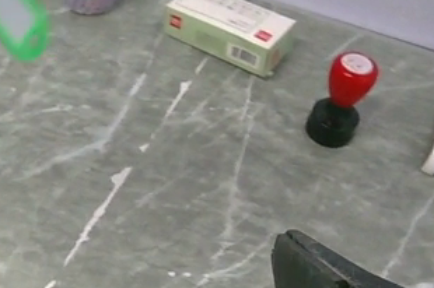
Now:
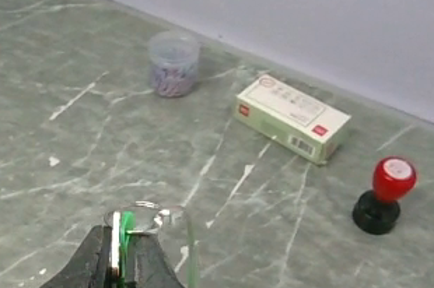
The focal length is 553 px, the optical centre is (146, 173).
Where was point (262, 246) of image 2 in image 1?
[207, 168]
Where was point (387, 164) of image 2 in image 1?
[344, 59]
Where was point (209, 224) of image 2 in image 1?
[143, 148]
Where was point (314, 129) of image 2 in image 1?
[256, 34]
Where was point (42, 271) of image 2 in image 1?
out of view
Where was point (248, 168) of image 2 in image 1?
[184, 85]
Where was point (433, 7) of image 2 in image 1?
out of view
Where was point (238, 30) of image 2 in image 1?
out of view
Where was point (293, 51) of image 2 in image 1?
out of view
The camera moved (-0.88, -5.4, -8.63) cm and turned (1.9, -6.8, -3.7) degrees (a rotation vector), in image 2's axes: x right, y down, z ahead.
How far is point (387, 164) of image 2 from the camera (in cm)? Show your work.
In image 1: (344, 59)
Lens distortion: small
Without the rotation = (344, 59) rotated by (-1.9, 6.8, 3.7) degrees = (427, 88)
Shift in y = 88 - 164 = -76 px
Pixels from centre = 88 - 173 = -85 px
Depth = (focal length * move down - pixels from centre * move ahead) / shift = (553 * (-5.4) - (-85) * (-8.63)) / (-76) = (-2986.2 - 733.55) / (-76) = -3719.75 / (-76) = 48.9 cm
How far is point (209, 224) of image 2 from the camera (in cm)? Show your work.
In image 1: (143, 148)
Lens distortion: small
Without the rotation = (143, 148) rotated by (-1.9, 6.8, 3.7) degrees = (210, 168)
Shift in y = 168 - 224 = -56 px
Pixels from centre = 168 - 173 = -5 px
Depth = (focal length * move down - pixels from centre * move ahead) / shift = (553 * (-5.4) - (-5) * (-8.63)) / (-56) = (-2986.2 - 43.15) / (-56) = -3029.35 / (-56) = 54.1 cm
